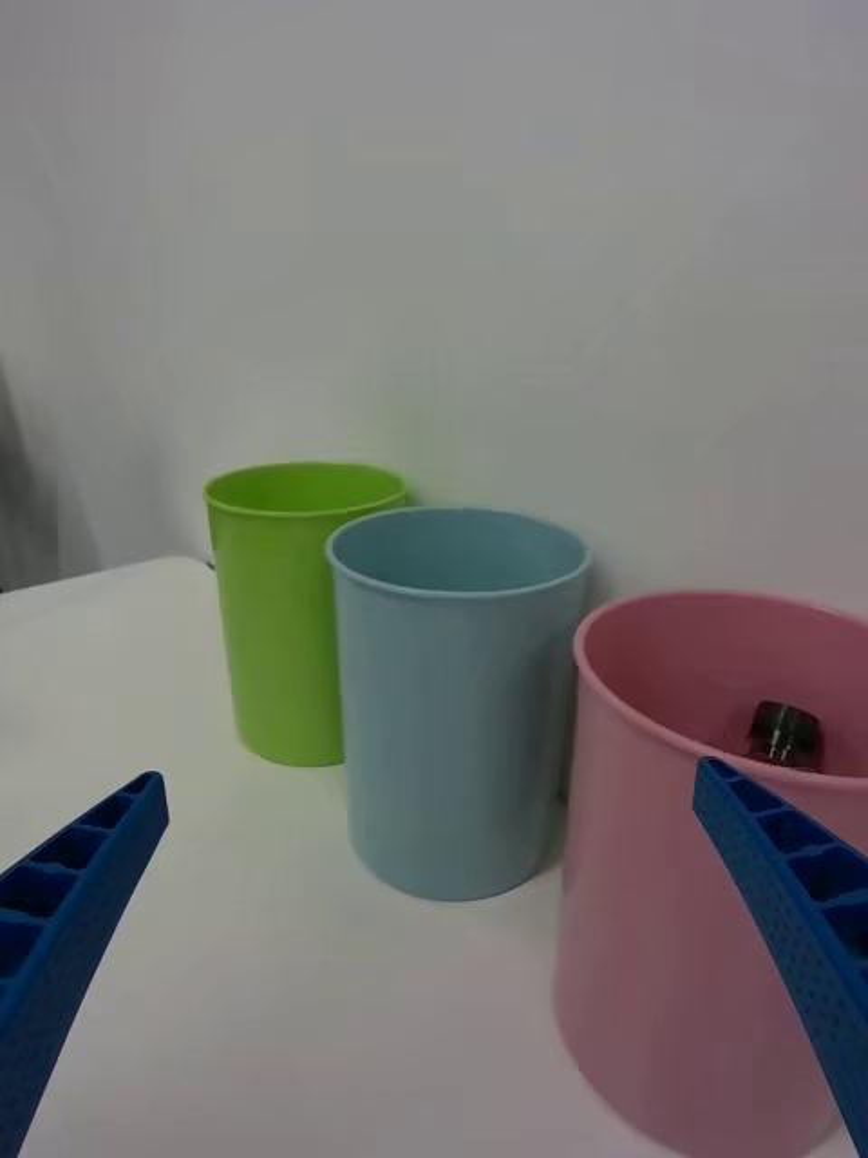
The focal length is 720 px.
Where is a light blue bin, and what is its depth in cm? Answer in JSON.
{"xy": [456, 661], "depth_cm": 39.2}
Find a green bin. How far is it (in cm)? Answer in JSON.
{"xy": [270, 540], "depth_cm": 51.3}
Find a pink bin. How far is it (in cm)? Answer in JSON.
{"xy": [660, 983], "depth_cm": 30.0}
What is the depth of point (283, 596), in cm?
53.0
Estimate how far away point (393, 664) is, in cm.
40.4
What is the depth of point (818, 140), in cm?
32.9
